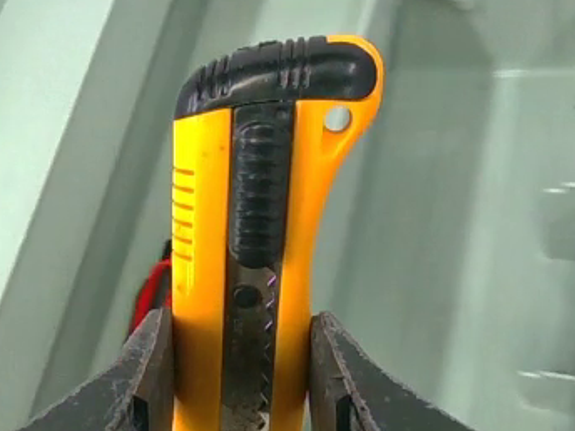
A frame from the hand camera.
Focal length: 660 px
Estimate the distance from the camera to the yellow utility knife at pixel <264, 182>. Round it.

12 cm

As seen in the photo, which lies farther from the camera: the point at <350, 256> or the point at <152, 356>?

The point at <350, 256>

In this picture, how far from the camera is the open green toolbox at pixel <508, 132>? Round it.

49 cm

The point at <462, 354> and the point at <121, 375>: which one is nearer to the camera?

The point at <121, 375>

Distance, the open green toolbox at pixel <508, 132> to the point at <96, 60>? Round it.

30 cm

